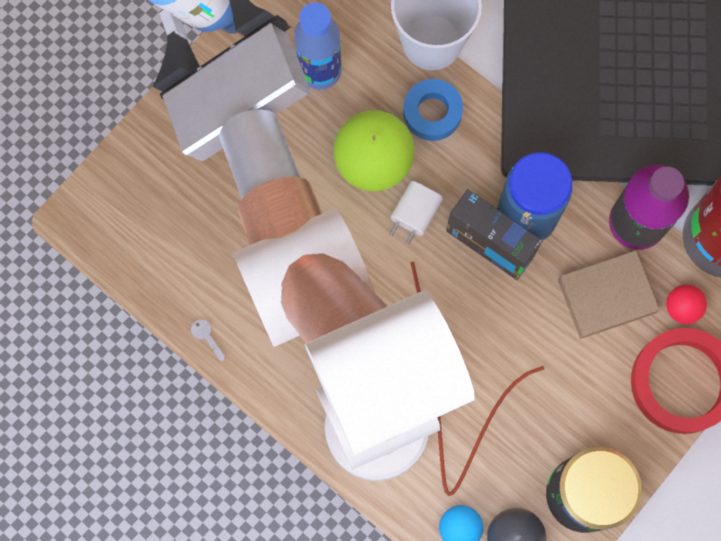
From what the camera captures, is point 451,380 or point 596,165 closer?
point 451,380

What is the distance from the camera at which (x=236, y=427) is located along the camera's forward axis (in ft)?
6.547

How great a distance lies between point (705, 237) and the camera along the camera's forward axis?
130.4 centimetres

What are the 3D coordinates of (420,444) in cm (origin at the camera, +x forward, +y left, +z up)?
(130.1, -5.8, -16.8)

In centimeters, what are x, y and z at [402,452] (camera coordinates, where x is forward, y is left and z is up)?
(129.9, -4.0, -17.5)

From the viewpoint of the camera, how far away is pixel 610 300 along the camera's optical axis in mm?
1345

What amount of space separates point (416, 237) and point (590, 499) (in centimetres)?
32.9

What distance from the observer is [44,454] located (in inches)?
78.31

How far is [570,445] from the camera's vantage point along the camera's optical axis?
4.378 feet

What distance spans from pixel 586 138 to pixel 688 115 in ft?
0.356

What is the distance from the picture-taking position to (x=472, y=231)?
51.79 inches

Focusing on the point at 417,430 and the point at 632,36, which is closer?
the point at 417,430

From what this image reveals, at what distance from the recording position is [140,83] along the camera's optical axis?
2115mm

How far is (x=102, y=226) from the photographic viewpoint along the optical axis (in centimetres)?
138.7

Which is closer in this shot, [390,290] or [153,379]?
[390,290]

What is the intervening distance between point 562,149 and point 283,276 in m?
0.515

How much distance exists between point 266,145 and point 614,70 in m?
0.523

